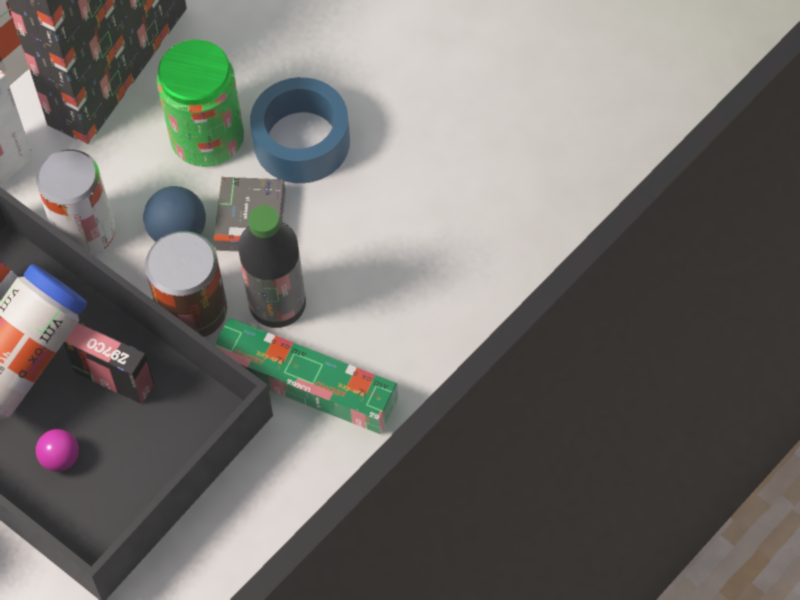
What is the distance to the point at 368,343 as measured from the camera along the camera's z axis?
91.18 inches

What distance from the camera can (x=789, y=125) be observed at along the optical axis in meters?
2.054

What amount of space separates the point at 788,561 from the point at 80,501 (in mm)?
1249

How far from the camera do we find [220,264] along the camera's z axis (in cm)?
236.4

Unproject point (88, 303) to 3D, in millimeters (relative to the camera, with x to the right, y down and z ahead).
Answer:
(-330, 4, 2343)

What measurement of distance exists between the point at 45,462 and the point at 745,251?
28.99 inches

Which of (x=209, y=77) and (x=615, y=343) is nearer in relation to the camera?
(x=615, y=343)

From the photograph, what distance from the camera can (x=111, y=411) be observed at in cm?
228.4

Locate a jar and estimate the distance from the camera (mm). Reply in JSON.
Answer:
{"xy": [200, 103], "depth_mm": 2307}

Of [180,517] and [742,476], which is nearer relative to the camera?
[180,517]

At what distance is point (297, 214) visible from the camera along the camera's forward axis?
7.840 feet

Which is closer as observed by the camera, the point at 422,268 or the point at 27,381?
the point at 27,381

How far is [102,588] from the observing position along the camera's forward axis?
2.167 m

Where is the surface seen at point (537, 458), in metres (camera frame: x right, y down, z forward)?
(0.130, 0.150, 2.092)

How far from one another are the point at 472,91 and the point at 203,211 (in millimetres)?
339

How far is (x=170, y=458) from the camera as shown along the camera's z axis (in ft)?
7.410

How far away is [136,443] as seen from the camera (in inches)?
89.26

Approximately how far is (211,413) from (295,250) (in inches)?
7.79
